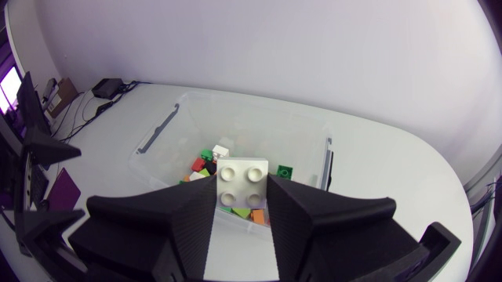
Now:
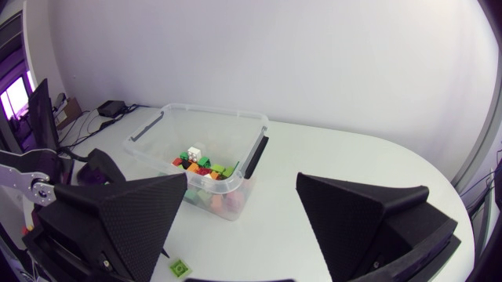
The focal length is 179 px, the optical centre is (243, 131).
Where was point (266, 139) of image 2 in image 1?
[331, 153]
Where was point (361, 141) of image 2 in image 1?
[394, 135]
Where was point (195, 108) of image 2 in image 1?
[225, 100]
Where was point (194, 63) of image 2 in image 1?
[208, 32]
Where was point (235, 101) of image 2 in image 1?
[260, 79]
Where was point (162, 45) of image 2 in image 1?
[166, 12]
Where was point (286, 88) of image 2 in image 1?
[324, 69]
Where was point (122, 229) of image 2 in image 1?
on the gripper
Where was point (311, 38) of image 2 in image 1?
[361, 17]
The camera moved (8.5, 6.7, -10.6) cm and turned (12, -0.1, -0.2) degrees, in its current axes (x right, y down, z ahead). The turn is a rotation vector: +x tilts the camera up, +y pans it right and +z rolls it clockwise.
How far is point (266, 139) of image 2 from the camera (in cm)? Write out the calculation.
In image 1: (331, 153)
Lens distortion: too large to triangulate
Depth by eye ~ 33.0 cm
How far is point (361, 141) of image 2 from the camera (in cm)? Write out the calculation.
In image 1: (394, 135)
Lens distortion: too large to triangulate
Depth by eye ~ 51.4 cm
